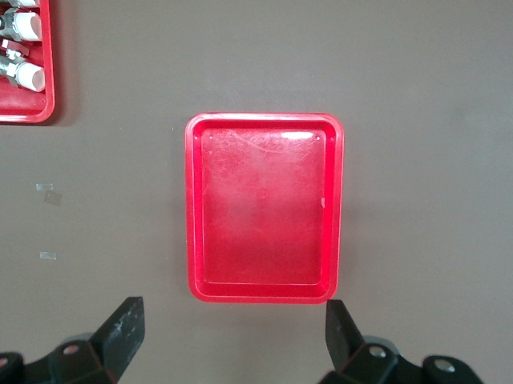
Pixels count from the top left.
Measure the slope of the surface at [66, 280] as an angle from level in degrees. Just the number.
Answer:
0
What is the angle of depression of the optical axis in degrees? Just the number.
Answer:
83
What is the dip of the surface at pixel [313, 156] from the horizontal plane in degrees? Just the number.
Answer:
0
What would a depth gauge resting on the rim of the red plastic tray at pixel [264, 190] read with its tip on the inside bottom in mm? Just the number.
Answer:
26
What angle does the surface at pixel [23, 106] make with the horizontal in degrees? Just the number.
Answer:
1
